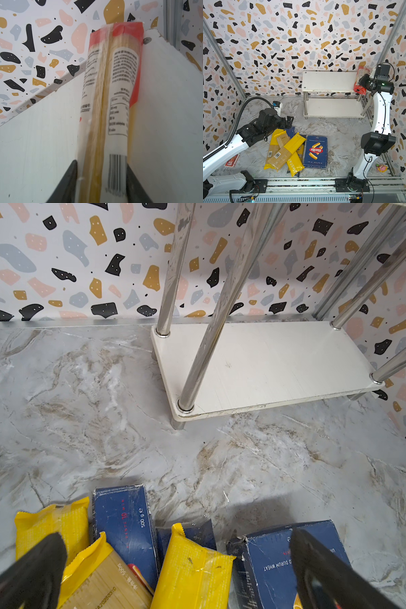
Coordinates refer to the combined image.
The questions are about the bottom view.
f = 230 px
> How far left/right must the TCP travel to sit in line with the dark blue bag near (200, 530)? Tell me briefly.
It's 3 cm right.
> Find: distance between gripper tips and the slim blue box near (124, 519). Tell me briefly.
About 23 cm.
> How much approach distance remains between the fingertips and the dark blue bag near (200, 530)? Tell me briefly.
It's 16 cm.
